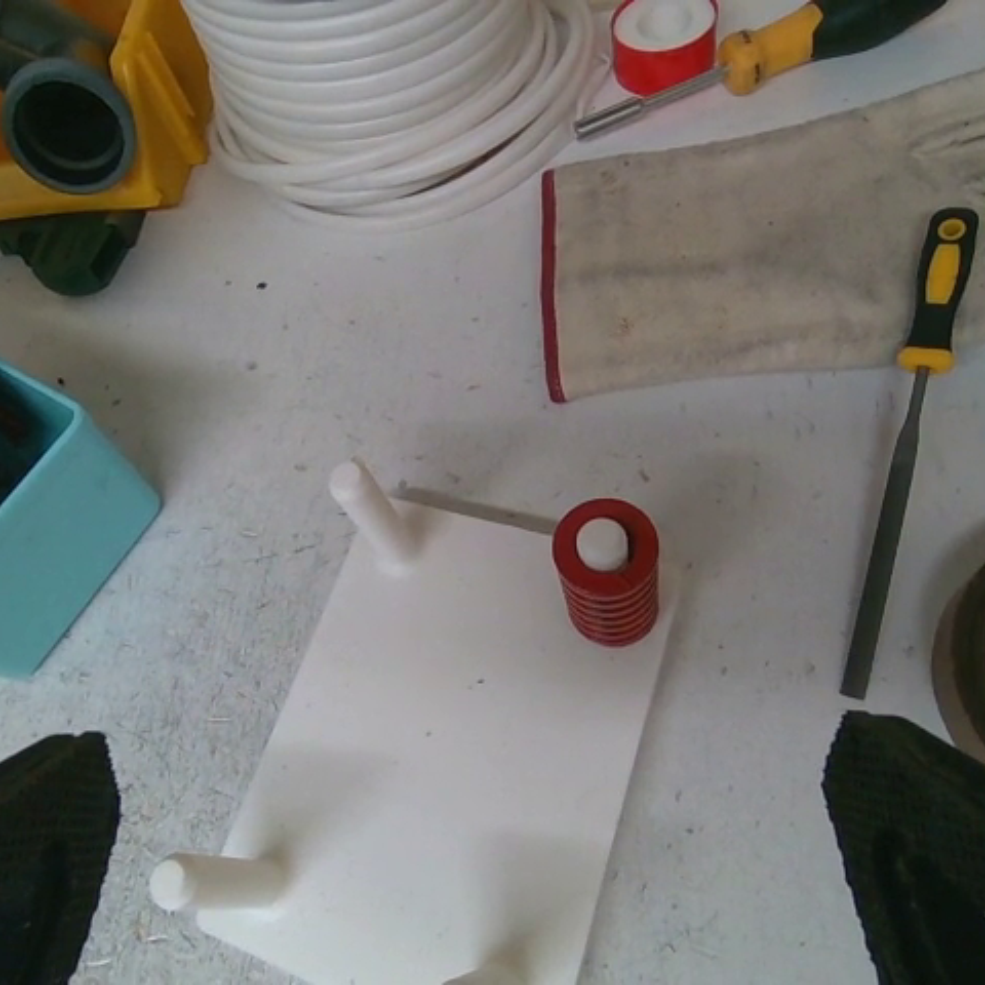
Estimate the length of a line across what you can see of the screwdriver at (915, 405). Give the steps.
Real size ≈ 17.5 cm
Edges: (852, 696), (959, 209)
Size in pixels = √((959 - 852)² + (696 - 209)²) = 499 px
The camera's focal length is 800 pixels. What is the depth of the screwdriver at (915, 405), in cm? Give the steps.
Depth = focal length × real size / size in pixels = 800 × 17.5 / 499 = 28.1 cm
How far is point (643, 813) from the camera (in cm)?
25.2
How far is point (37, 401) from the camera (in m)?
0.313
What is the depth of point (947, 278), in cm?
27.4
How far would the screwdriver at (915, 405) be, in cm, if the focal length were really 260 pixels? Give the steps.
Depth = focal length × real size / size in pixels = 260 × 17.5 / 499 = 9.1 cm
